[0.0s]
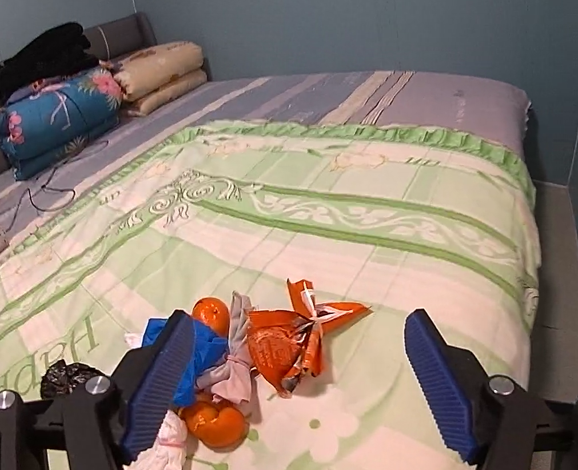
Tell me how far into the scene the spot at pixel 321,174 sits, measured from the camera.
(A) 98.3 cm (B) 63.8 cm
B
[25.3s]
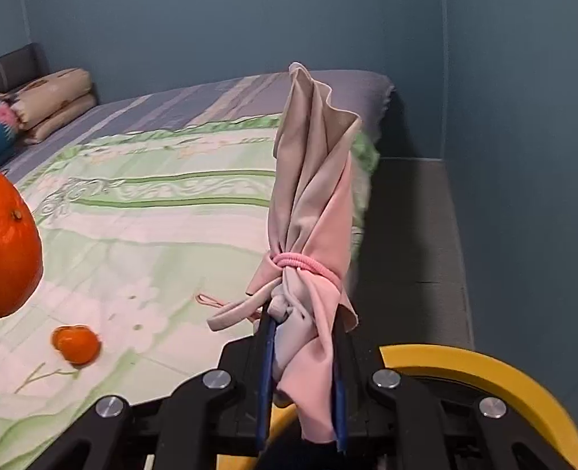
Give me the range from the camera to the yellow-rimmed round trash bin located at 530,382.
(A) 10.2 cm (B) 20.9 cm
B
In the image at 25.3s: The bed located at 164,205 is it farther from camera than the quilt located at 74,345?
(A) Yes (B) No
A
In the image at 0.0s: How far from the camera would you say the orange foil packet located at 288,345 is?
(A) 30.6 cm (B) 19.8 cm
A
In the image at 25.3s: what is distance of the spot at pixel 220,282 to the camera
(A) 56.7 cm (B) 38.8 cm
B
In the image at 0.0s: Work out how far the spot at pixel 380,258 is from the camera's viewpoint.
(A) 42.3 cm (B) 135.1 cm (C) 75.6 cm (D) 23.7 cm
A
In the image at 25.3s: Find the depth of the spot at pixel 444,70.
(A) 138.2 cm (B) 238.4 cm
A
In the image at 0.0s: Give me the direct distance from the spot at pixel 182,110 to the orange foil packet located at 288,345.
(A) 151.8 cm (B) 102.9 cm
A
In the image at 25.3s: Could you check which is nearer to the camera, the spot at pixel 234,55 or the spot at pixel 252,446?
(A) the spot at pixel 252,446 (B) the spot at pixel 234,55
A
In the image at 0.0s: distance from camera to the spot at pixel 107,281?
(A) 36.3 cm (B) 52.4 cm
B
